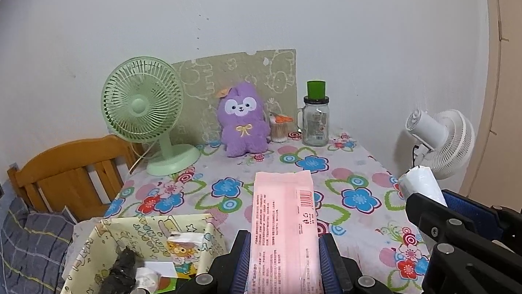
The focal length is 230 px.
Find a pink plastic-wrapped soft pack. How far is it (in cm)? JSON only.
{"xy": [283, 275], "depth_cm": 11.0}
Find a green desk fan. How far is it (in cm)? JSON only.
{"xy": [143, 91], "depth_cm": 40.7}
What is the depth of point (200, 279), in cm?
7.5
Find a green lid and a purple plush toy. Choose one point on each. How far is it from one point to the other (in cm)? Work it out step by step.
Green lid: at (316, 87), depth ≈ 57.1 cm
Purple plush toy: at (241, 117), depth ≈ 59.7 cm
Offset in the image plane ≈ 22.0 cm
Depth offset = 59.7 − 57.1 = 2.6 cm
Total distance = √(offset in the image plane² + depth offset²) = √(22.0² + 2.6²) = 22.2 cm
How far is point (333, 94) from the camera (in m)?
0.727
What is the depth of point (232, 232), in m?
0.376
